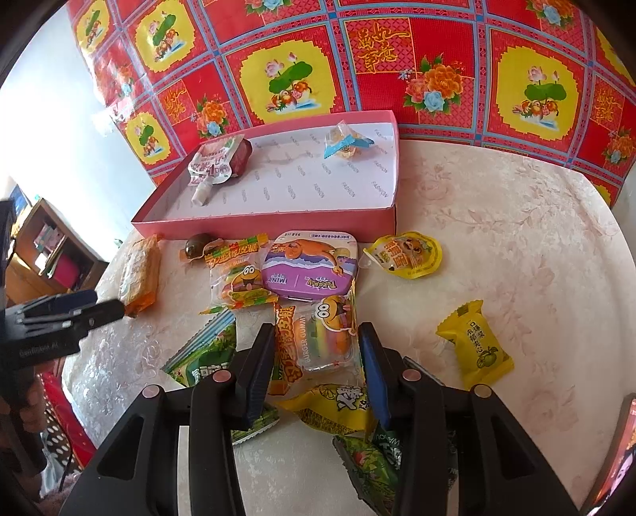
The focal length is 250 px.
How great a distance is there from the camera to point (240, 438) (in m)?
0.093

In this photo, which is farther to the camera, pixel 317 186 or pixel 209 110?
pixel 209 110

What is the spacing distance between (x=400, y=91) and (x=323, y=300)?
0.764 ft

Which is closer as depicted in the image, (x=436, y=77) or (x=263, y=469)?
(x=263, y=469)

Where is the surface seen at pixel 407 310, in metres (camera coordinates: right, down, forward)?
(0.049, 0.025, 0.128)

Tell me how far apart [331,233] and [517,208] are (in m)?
0.159

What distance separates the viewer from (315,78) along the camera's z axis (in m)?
0.212

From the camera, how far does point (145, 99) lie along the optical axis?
0.248 m

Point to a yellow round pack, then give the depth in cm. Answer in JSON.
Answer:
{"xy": [406, 254], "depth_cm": 12.9}

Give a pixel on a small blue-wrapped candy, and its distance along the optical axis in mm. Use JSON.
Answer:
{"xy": [346, 145], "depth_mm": 195}

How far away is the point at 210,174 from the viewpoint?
24.6 cm

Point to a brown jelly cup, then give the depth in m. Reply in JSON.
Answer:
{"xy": [199, 244], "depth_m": 0.185}

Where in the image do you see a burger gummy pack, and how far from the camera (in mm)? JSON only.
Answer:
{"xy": [318, 341], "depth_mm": 108}

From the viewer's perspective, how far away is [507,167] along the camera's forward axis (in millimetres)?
180

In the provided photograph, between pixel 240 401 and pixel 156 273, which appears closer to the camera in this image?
pixel 240 401

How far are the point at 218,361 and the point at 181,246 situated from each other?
0.154 metres

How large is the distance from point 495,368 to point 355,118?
268 mm

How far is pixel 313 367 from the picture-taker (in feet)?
0.346

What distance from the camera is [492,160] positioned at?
190 millimetres

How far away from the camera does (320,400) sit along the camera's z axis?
0.093m

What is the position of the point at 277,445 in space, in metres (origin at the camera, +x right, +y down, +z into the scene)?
(-0.021, 0.091, 0.097)

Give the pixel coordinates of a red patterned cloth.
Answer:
(398,60)

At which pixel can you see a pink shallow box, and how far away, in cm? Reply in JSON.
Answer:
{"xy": [278, 226], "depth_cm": 16.5}
